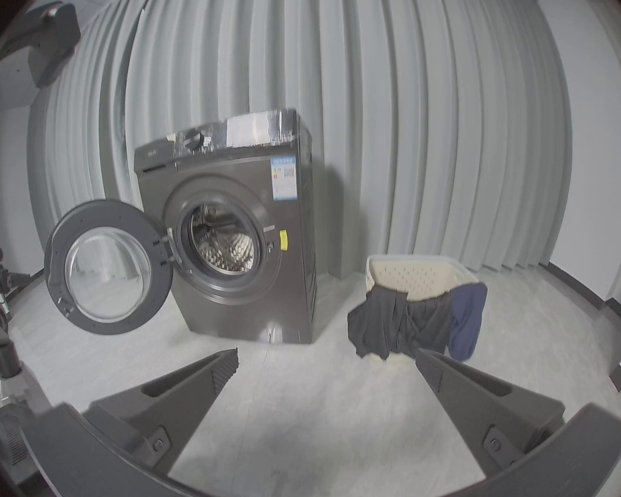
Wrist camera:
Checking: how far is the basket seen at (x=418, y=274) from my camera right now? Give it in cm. 72.1
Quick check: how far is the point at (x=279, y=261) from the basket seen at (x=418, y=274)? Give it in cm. 56.0
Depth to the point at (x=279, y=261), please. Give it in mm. 590
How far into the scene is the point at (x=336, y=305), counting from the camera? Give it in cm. 99.5
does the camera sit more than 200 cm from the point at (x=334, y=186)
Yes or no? No.
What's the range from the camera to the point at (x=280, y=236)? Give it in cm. 55.7
